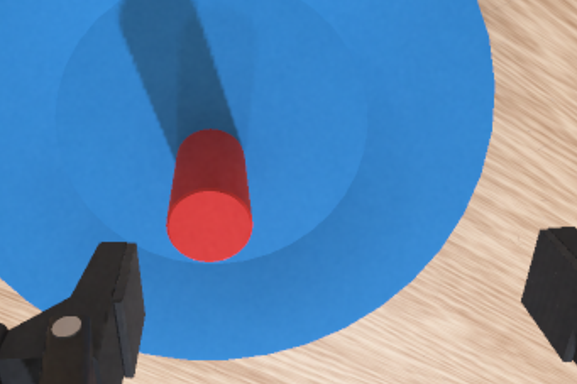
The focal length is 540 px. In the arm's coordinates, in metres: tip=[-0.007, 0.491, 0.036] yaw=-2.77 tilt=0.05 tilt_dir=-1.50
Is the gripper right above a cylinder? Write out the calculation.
Cylinder: at (210, 198)
Where the gripper would land: (277, 98)
Error right in the image ≈ -0.029 m
Error up in the image ≈ -0.017 m
Image right, in the arm's axes = (cos(yaw), sin(yaw)) = (cos(-2.77), sin(-2.77)) = (-0.932, -0.363)
Image up, in the arm's axes = (-sin(yaw), cos(yaw)) = (0.363, -0.932)
Move = error right × image right + error up × image up = -0.029 × (-0.932, -0.363) + (-0.017) × (0.363, -0.932) = (0.021, 0.026) m
Target = tip + move = (-0.007, 0.491) + (0.021, 0.026) = (0.014, 0.517) m
Length of the move = √(0.021² + 0.026²) = 0.033 m
Lined up (within 0.02 m)? 0.033 ≥ 0.02, so no
